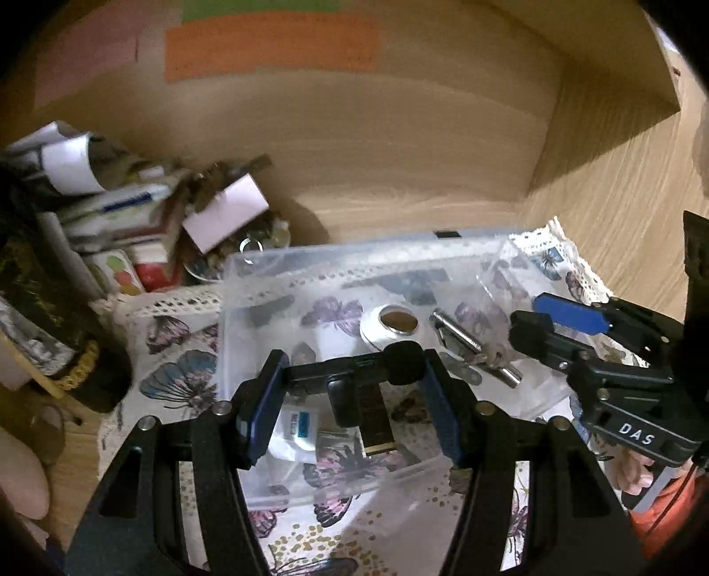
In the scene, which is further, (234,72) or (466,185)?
(466,185)

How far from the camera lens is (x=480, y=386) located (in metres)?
0.18

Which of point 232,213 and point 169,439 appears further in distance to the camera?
point 232,213

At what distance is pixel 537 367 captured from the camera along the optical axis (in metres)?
0.22

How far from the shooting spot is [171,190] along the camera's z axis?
15.0cm

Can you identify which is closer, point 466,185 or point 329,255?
point 329,255

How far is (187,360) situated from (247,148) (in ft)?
0.67

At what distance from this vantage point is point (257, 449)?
0.07 m

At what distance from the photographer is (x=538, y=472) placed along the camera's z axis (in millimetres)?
51

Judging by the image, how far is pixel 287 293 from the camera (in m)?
0.25

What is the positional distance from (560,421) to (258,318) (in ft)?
0.74

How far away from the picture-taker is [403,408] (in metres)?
0.18

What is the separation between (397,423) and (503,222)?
1.348 ft

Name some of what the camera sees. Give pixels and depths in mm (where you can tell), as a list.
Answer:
- small white packet (297, 426): 133 mm
- black microphone-like gadget (355, 372): 108 mm
- clear plastic box (248, 284)

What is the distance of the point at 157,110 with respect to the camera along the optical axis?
0.16 metres

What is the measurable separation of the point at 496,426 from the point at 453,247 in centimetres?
29.1

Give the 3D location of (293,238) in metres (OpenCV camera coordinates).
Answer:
(-0.075, -0.059, 0.325)

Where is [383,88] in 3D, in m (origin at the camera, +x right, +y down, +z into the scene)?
(0.030, -0.207, 0.229)
